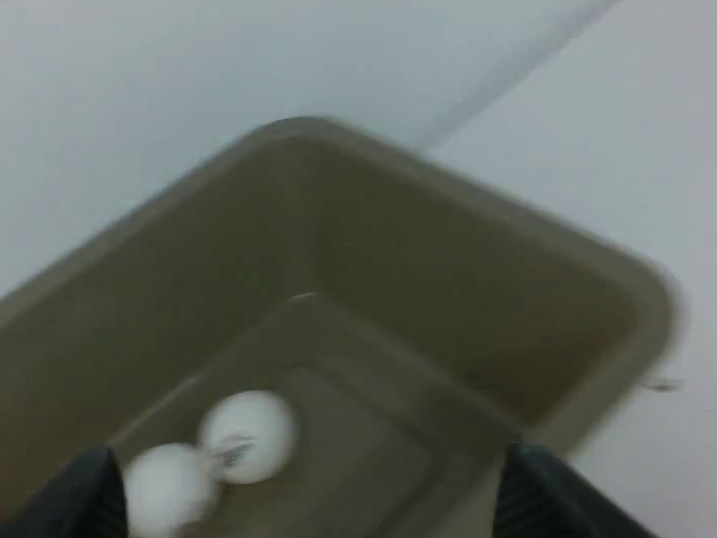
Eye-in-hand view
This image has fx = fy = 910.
Prompt: Estimate how far from the lens the table tennis ball near (x=250, y=421) is. [centimetres]
Response: The distance from the camera to the table tennis ball near (x=250, y=421) is 40.6 cm.

Prompt: How wide should I open the fingers to get around the table tennis ball near (x=250, y=421) (centimetres)?
Response: Side to side, the width of the table tennis ball near (x=250, y=421) is about 4.1 cm.

